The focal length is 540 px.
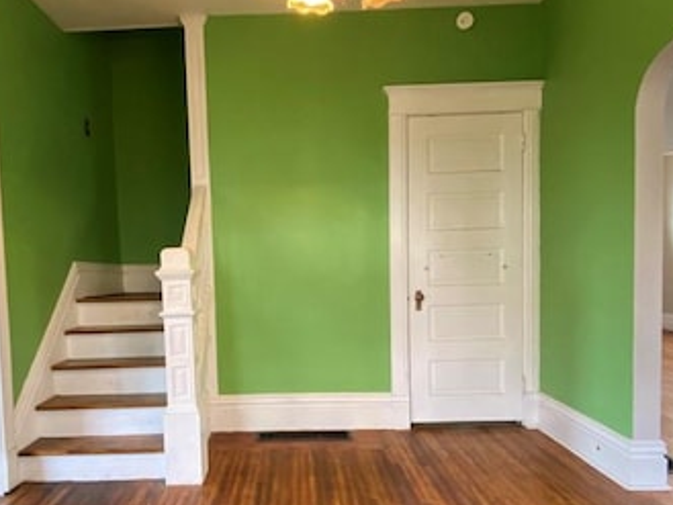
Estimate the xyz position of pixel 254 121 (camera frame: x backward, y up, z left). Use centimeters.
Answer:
(-384, 89, 59)

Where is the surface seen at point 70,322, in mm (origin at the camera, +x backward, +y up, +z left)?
(-3656, -504, 1910)

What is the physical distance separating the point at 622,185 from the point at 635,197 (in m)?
0.14

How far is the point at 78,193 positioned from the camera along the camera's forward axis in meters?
3.95

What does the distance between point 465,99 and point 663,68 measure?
1302 millimetres

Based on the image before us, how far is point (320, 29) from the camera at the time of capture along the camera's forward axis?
12.8 ft

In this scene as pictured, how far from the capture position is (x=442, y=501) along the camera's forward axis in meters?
2.69

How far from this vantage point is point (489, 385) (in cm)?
398

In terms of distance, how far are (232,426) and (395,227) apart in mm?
1828

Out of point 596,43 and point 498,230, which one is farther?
point 498,230

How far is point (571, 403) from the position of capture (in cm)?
353

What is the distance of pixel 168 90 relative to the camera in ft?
15.9

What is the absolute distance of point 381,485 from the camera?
288cm

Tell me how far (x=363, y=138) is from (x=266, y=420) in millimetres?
2105

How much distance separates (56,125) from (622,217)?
354 centimetres

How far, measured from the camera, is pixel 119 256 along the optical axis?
470 centimetres

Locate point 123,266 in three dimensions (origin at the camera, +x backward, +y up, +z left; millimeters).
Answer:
(-4657, -141, 1912)

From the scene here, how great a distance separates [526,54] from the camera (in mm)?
4031

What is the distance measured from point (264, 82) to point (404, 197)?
1.25 metres
